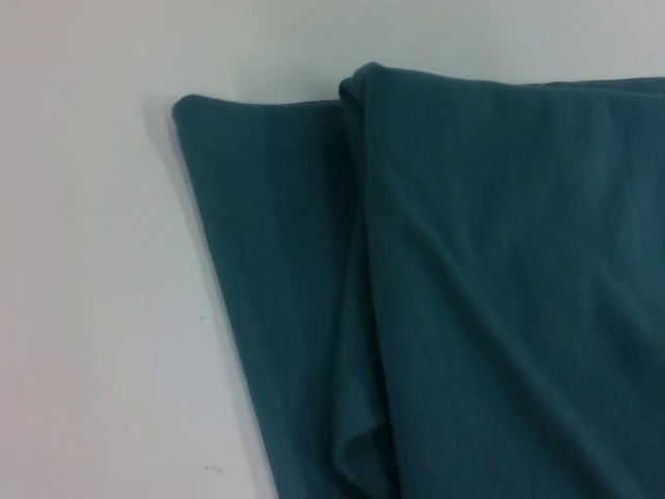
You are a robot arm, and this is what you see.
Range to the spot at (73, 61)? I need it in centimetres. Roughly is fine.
24 centimetres.
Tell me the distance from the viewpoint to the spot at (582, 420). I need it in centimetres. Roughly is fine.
21 centimetres.
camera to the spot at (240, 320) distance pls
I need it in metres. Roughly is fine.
0.21 metres.
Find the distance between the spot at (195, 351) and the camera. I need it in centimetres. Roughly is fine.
21 centimetres.
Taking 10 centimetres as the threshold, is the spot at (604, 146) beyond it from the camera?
Yes.
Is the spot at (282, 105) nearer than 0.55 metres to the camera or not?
Yes.
